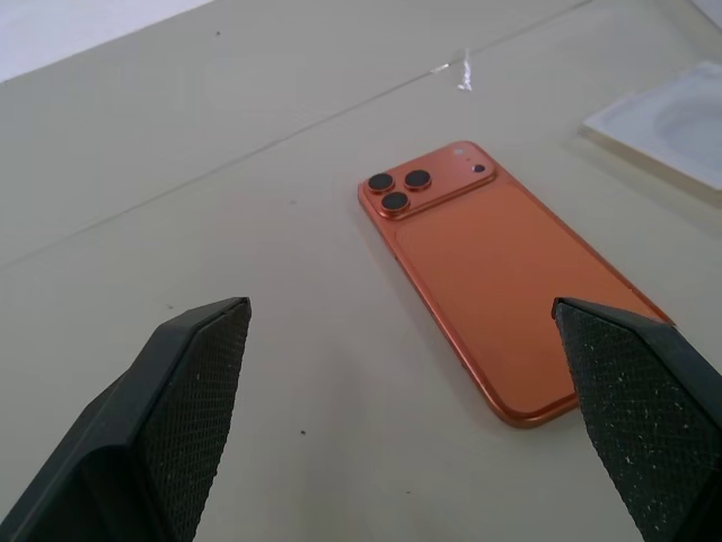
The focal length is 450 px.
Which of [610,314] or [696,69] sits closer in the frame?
[610,314]

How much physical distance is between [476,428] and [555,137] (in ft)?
0.592

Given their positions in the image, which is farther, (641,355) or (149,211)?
(149,211)

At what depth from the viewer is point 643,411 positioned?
2.80 inches

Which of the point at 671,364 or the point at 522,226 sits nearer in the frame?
the point at 671,364

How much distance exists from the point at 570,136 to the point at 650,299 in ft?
0.394

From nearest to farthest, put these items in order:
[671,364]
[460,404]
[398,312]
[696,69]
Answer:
[671,364] < [460,404] < [398,312] < [696,69]

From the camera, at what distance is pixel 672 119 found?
0.240 metres

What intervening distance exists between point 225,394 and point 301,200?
0.629ft

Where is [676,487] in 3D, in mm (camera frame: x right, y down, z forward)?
(45, 31, 63)

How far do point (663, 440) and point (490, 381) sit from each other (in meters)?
0.094

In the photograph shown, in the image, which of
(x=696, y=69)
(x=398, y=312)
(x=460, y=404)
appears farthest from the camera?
(x=696, y=69)

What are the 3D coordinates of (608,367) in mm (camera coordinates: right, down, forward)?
(45, 17, 81)

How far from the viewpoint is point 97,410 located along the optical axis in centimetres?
6.1

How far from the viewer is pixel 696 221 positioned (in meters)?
0.194

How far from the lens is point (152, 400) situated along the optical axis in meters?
0.060

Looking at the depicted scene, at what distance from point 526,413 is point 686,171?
0.513ft

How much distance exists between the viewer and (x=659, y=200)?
20.6 cm

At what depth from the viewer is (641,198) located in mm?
210

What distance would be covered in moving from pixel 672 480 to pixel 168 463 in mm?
73

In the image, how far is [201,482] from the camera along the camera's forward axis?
7.2 cm

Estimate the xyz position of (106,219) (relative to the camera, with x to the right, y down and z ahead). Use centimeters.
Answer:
(-17.1, -3.6, 29.7)

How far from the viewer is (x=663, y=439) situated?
0.066 metres
